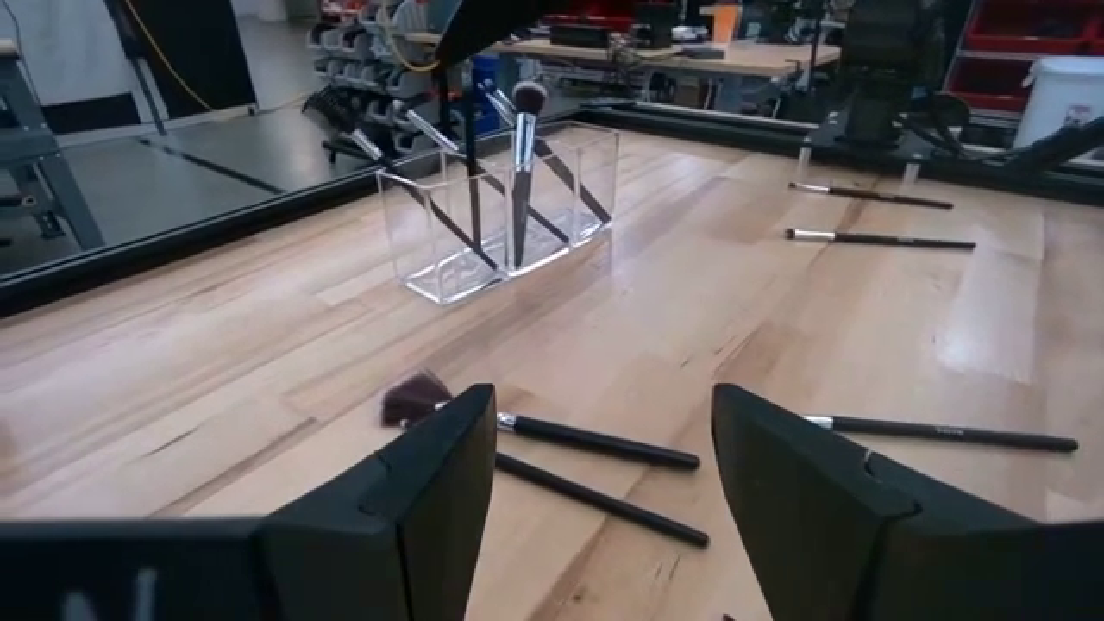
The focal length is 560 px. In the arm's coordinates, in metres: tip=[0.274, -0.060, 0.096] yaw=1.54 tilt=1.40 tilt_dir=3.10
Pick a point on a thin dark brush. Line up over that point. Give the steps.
Thin dark brush: pixel (411, 399)
Spot straight below the gripper: below the picture
Error right in the picture ≈ -0.077 m
Error up in the picture ≈ 0.133 m
Picture right, in the arm's axes = (cos(yaw), sin(yaw)) = (cos(1.54), sin(1.54)) = (0.031, 1.000)
Picture up, in the arm's axes = (-sin(yaw), cos(yaw)) = (-1.000, 0.031)
Move = error right × picture right + error up × picture up = -0.077 × (0.031, 1.000) + 0.133 × (-1.000, 0.031) = (-0.135, -0.073) m
Goal = tip + move = (0.274, -0.060) + (-0.135, -0.073) = (0.139, -0.133) m
Length of the move = √((-0.135)² + (-0.073)²) = 0.153 m
Lined up to begin with (within 0.02 m)? 0.153 ≥ 0.02, so no
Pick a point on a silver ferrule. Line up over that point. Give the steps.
Silver ferrule: pixel (811, 235)
Spot straight below the gripper: below the picture
Error right in the picture ≈ 0.199 m
Error up in the picture ≈ 0.339 m
Picture right, in the arm's axes = (cos(yaw), sin(yaw)) = (cos(1.54), sin(1.54)) = (0.031, 1.000)
Picture up, in the arm's axes = (-sin(yaw), cos(yaw)) = (-1.000, 0.031)
Move = error right × picture right + error up × picture up = 0.199 × (0.031, 1.000) + 0.339 × (-1.000, 0.031) = (-0.333, 0.210) m
Goal = tip + move = (0.274, -0.060) + (-0.333, 0.210) = (-0.059, 0.150) m
Length of the move = √((-0.333)² + 0.210²) = 0.394 m
Lined up to begin with (within 0.02 m)? 0.394 ≥ 0.02, so no
